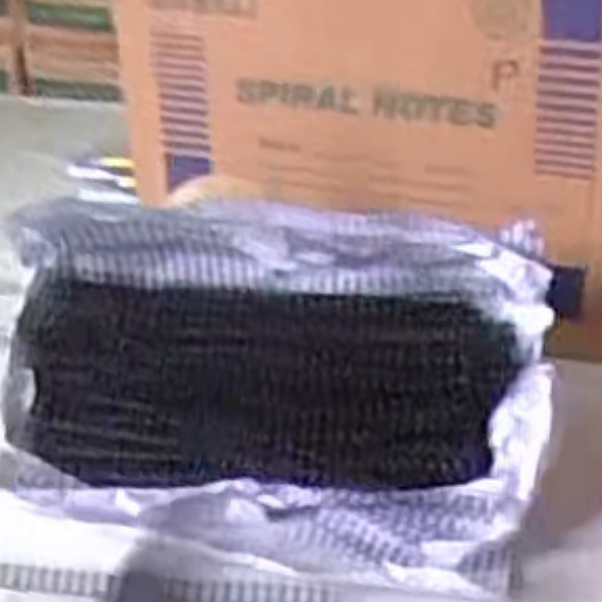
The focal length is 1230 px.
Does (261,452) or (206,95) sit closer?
(261,452)

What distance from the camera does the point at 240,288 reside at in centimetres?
66.5

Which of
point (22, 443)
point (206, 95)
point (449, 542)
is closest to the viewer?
point (449, 542)

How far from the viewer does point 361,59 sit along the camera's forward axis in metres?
0.73

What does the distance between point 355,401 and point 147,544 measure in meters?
0.12

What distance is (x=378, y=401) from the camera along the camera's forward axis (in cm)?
59.8

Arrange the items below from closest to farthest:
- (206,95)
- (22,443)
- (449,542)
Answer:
1. (449,542)
2. (22,443)
3. (206,95)

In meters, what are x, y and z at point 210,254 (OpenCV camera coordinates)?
(-0.046, -0.023, 0.651)

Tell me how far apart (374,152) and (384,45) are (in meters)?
0.06

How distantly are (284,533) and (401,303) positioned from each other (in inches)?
5.93

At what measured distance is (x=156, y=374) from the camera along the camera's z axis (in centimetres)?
62.4

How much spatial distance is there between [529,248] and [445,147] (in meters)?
0.12

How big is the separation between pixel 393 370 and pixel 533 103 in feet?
0.66

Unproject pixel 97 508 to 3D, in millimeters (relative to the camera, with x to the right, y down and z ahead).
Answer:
(-93, 95, 565)

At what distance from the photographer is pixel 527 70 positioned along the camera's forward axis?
27.10 inches

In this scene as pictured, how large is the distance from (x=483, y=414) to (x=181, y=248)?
18.0 centimetres

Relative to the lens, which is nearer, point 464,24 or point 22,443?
point 22,443

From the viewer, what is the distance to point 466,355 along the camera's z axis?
1.995 ft

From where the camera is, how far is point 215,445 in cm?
59.8

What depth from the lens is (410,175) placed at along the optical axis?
74.4 centimetres

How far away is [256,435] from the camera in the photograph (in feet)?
1.96

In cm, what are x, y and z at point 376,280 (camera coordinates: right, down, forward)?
(3.9, -1.1, 64.5)
